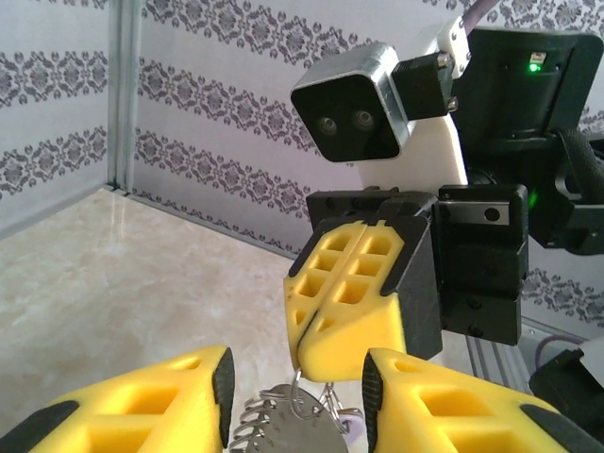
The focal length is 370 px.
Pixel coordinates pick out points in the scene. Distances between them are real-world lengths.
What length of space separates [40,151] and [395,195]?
62.0 centimetres

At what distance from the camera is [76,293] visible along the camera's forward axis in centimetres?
47.6

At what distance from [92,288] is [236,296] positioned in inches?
7.59

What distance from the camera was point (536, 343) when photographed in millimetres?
645

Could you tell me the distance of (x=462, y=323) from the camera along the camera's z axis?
0.555ft

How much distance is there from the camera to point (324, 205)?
196 mm

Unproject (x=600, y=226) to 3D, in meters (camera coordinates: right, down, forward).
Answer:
(0.174, -0.002, 0.209)

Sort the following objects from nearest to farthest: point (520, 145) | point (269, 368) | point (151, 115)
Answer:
point (520, 145)
point (269, 368)
point (151, 115)

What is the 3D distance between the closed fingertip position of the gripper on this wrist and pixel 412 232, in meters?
0.073

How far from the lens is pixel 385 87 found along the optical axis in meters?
0.139

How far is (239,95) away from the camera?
2.144 feet

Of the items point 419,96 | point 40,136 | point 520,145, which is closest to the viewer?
point 419,96

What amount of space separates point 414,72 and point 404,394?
0.115 metres

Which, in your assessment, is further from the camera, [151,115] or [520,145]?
[151,115]

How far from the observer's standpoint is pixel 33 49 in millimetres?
512

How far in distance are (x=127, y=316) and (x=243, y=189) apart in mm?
344

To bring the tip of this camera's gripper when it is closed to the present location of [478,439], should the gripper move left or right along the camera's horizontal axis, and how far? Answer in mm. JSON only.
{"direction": "right", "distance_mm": 29}

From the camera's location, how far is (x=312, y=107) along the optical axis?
15.6cm

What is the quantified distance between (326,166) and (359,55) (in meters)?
0.531

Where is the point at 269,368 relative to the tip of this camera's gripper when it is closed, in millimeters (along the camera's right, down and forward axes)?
(-33, 137, 363)

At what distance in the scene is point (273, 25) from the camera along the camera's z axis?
589 mm

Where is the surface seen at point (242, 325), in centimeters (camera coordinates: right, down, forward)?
(-7.3, 13.0, 50.6)

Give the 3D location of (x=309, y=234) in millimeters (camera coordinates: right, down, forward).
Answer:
(27, 10, 741)

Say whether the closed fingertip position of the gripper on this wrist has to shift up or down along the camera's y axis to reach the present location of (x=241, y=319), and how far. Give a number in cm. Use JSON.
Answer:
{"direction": "down", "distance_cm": 9.0}

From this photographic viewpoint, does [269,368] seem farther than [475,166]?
Yes

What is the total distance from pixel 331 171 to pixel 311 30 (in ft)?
0.756
